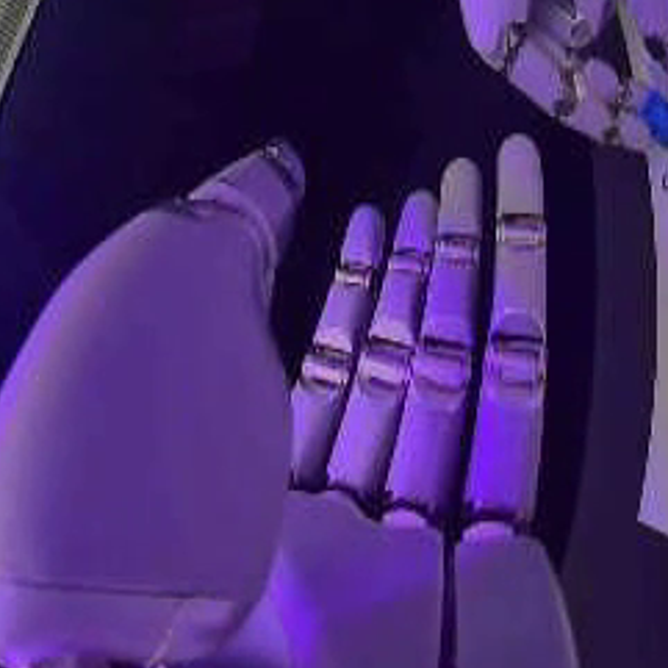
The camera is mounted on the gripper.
(1) From the camera's point of view, is the point at (297, 87) more than 100 centimetres away?
Options: No | Yes
Solution: No
(2) Find the distance between the point at (173, 67) and the camera.
Options: 155.6 centimetres | 328.1 centimetres | 73.8 centimetres | 691.8 centimetres
Solution: 73.8 centimetres
(3) Let me know the depth of the point at (151, 9).
Options: 78.5 centimetres | 133.9 centimetres
Solution: 78.5 centimetres
